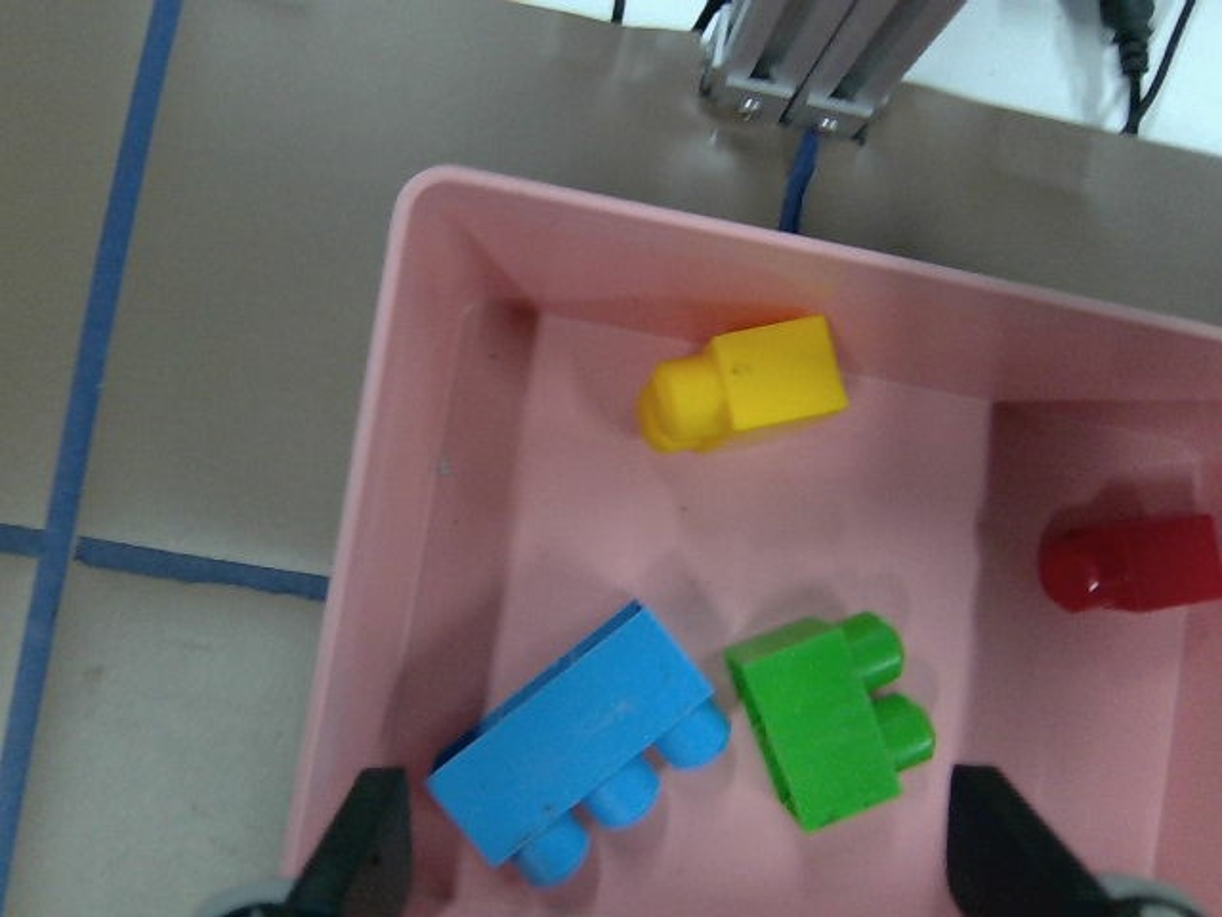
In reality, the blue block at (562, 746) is 5.9 cm wide.
